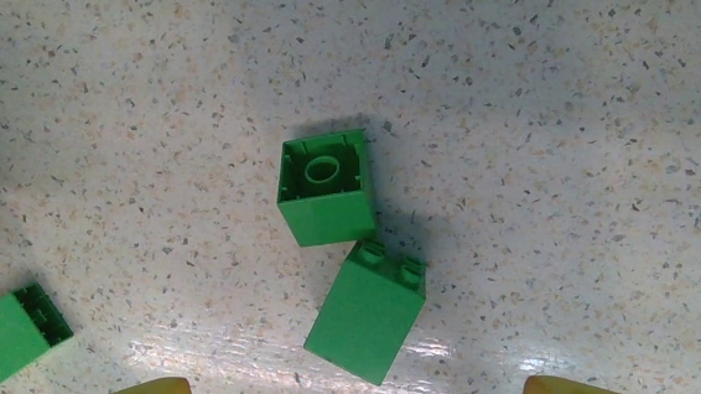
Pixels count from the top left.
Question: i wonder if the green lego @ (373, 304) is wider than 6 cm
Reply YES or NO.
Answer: NO

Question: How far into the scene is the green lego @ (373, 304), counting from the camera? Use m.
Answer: 0.171

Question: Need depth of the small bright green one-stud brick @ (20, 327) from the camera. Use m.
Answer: 0.215

